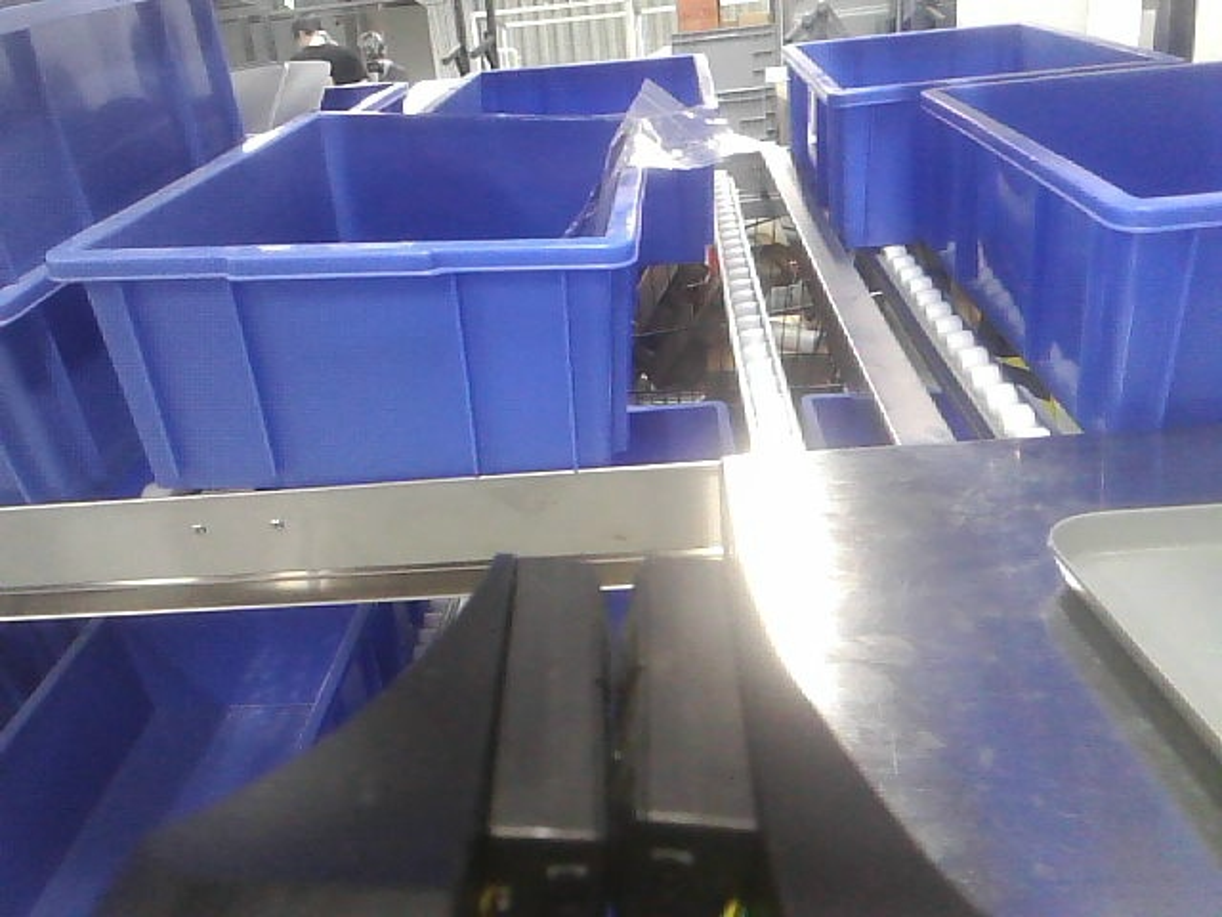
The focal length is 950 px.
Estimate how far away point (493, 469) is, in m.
0.620
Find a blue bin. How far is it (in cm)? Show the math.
Position in the image: (329, 314)
Edge pixels: (97, 311), (634, 281)
Apparent size = √((634 − 97)² + (311 − 281)²) = 538 px
True size ≈ 32.0 cm
Depth = focal length × true size / apparent size = 950 × 32.0 / 538 = 56.5 cm
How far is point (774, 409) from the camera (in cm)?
71.2
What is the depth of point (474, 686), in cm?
9.1
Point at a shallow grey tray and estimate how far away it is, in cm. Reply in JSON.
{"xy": [1142, 564], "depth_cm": 42.2}
